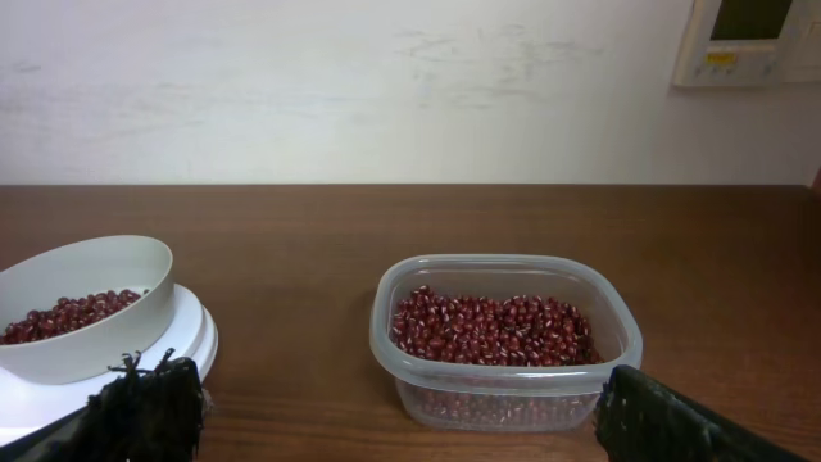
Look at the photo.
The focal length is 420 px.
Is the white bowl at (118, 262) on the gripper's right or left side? To grasp the white bowl at (118, 262), the jaws have to slide left.
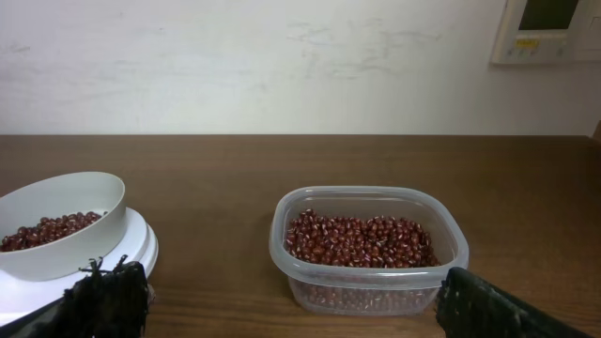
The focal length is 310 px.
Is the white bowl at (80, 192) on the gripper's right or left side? To grasp the white bowl at (80, 192), the jaws have to slide left.
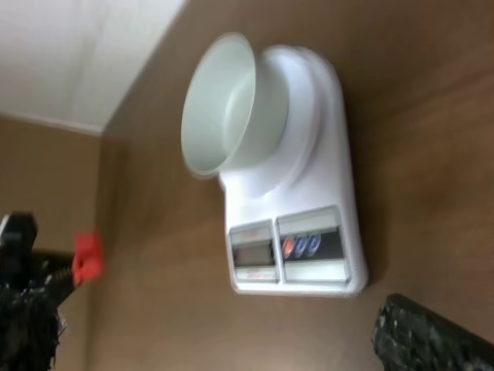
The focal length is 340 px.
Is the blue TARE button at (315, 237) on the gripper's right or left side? To grasp the blue TARE button at (315, 237), the jaws have to slide right.
